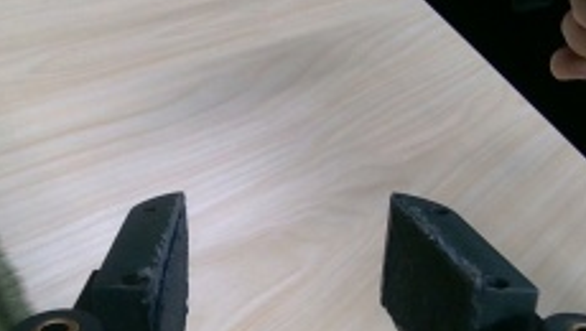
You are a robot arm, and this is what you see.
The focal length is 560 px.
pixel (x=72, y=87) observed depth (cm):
34
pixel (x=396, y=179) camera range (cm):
41
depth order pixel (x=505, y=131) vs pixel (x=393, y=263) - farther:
pixel (x=505, y=131)
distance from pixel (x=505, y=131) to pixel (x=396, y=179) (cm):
15
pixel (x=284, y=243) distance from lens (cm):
33
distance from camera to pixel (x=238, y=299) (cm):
30
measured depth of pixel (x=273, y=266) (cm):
32
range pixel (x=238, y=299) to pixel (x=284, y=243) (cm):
5
